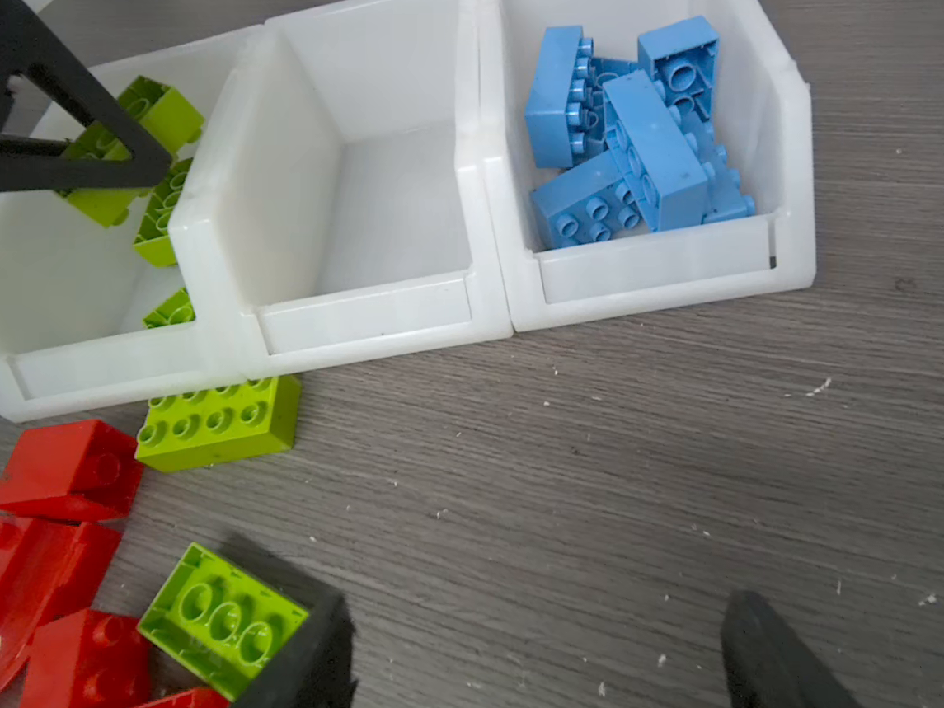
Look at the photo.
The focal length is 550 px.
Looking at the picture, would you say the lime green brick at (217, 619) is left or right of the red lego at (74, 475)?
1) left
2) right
2

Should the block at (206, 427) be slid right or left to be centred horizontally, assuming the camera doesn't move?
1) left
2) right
2

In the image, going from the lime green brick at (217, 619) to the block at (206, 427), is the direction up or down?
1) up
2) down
1

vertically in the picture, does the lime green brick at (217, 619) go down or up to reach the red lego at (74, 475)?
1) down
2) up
2

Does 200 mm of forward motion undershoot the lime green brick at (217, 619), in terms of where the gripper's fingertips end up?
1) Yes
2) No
2

